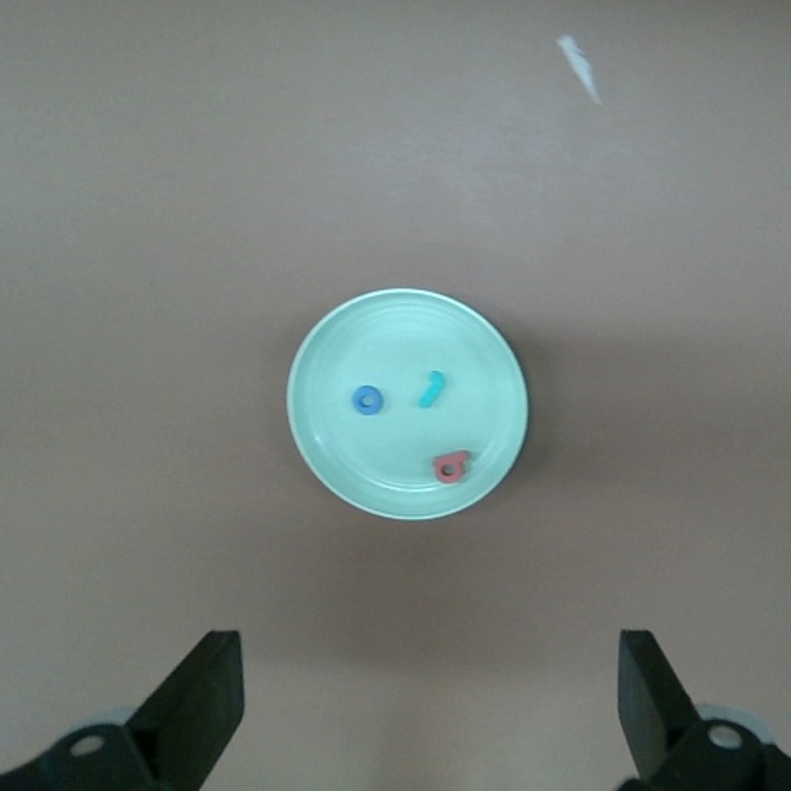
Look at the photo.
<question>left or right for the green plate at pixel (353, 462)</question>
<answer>left</answer>
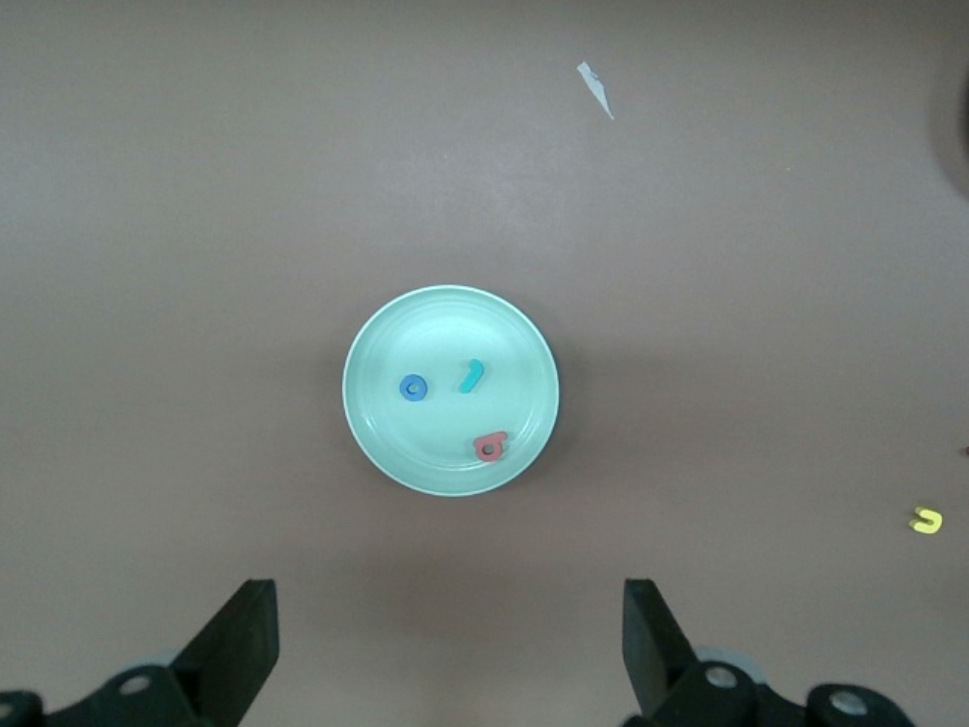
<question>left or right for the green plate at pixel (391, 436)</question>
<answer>left</answer>
